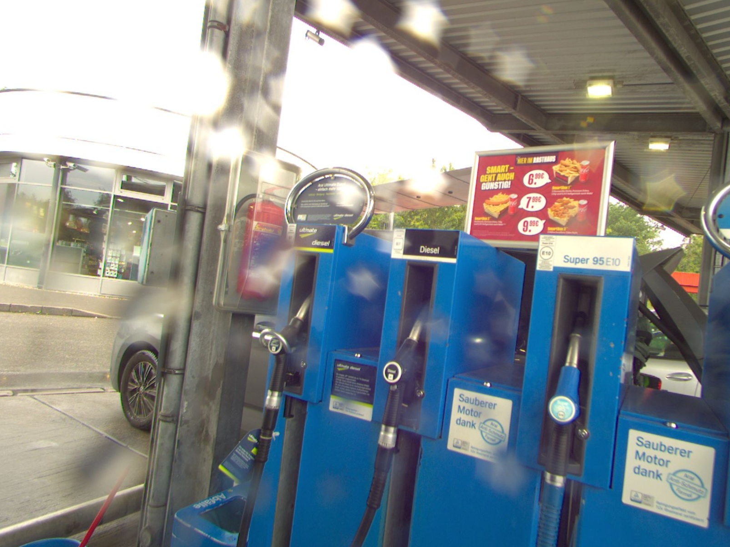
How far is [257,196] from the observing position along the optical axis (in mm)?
1987

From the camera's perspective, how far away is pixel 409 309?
173cm

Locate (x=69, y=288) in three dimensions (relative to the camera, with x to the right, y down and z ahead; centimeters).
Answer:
(-845, 42, 1354)

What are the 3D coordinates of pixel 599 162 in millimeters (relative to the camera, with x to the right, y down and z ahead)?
(606, -276, 1128)

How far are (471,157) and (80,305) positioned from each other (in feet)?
38.3

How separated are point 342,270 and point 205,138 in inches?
40.1

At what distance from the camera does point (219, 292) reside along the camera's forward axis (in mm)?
2035

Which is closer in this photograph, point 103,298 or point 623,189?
point 623,189

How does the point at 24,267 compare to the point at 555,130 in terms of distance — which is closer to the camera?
the point at 555,130

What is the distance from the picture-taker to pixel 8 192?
15.2m

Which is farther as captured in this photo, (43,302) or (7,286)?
(7,286)

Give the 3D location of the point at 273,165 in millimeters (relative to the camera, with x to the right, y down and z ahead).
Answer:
(-397, -454, 2008)

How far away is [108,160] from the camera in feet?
43.6

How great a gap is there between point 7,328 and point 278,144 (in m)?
8.13

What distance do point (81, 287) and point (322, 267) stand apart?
14550mm

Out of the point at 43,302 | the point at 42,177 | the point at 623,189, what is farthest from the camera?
the point at 42,177

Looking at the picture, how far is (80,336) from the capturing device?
26.3ft

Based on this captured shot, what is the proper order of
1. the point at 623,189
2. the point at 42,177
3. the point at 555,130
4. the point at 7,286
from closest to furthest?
the point at 623,189 → the point at 555,130 → the point at 7,286 → the point at 42,177

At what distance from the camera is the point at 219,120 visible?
2122mm

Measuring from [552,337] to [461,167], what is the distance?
1.18 m

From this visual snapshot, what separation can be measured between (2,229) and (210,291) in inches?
667

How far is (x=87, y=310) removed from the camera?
1041 cm

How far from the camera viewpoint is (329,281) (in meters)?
1.42
